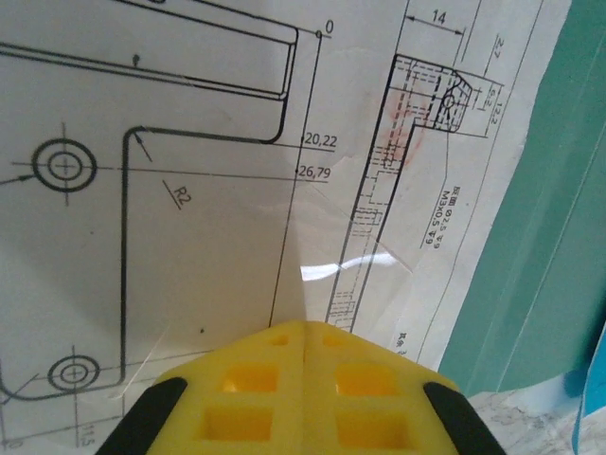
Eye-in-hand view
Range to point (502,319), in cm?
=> Around 14.6 cm.
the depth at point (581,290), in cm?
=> Looks like 16.3 cm.
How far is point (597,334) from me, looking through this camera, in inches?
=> That's 7.4 in.
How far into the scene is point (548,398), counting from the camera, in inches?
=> That's 7.4 in.
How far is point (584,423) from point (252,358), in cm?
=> My estimate is 26.6 cm.
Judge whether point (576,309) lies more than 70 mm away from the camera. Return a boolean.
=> true
